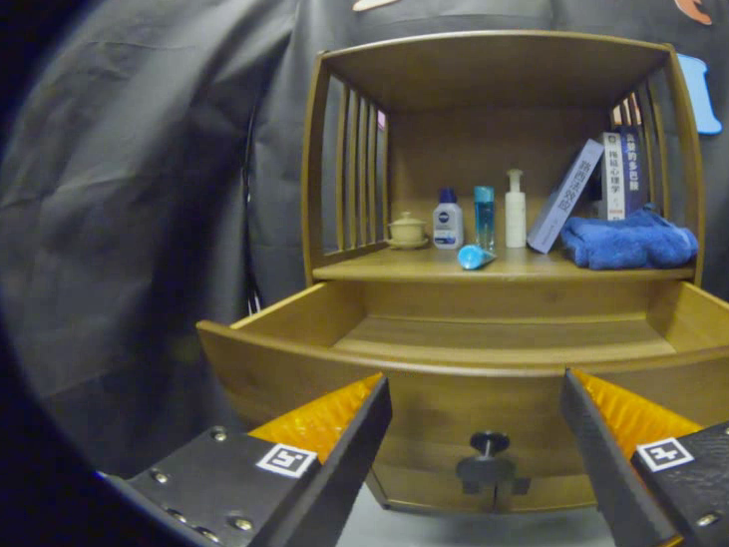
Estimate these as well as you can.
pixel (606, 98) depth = 16 inches
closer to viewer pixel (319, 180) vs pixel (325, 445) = Pixel (325, 445)
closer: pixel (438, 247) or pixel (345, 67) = Pixel (345, 67)
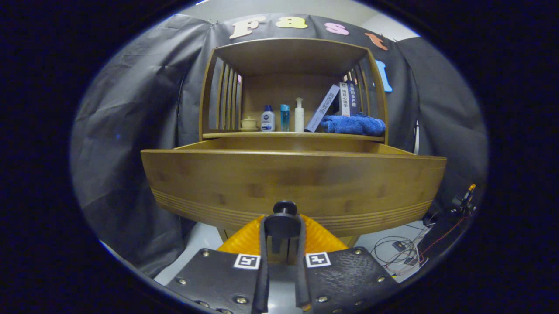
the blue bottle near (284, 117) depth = 24 inches
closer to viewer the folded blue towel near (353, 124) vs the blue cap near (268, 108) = The folded blue towel
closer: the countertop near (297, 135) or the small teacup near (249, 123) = The countertop
